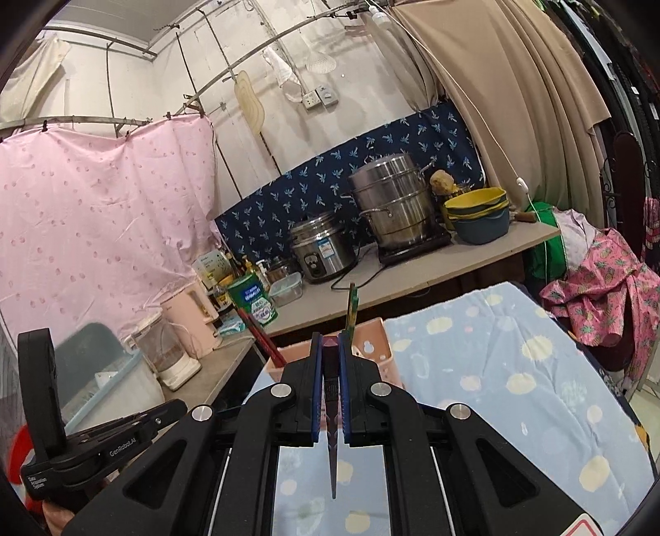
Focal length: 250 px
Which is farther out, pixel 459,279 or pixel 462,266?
pixel 459,279
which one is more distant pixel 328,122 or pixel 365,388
pixel 328,122
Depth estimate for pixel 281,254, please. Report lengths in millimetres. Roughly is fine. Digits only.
1416
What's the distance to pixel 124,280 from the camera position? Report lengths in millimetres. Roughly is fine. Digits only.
727
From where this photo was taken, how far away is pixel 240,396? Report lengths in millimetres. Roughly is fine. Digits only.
808
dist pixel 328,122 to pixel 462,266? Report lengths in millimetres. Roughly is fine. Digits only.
1023
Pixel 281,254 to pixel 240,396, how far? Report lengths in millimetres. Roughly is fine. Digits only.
825
